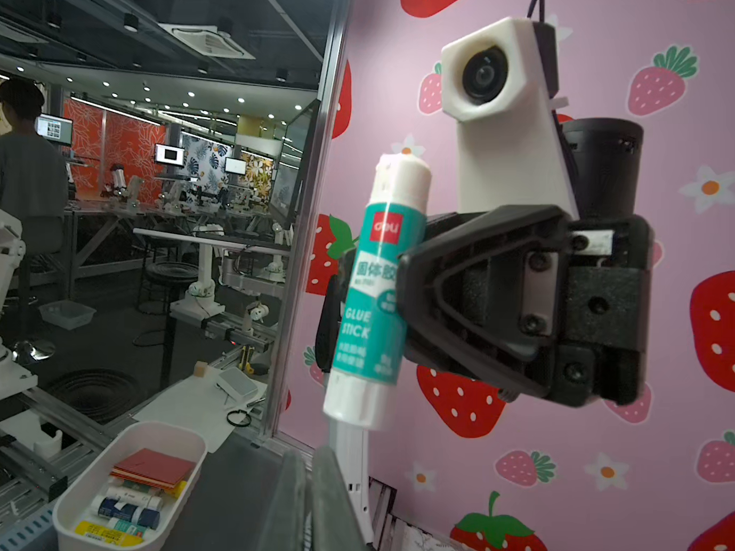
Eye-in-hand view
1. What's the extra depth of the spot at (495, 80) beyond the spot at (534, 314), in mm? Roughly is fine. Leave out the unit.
22
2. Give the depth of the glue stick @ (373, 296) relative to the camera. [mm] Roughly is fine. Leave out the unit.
112
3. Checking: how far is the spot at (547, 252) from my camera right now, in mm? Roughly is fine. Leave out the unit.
144
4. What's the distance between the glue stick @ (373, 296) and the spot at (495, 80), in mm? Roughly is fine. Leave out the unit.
111
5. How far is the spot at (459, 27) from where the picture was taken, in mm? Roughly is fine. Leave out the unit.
616
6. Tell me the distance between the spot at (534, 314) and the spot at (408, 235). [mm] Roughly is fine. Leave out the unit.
58
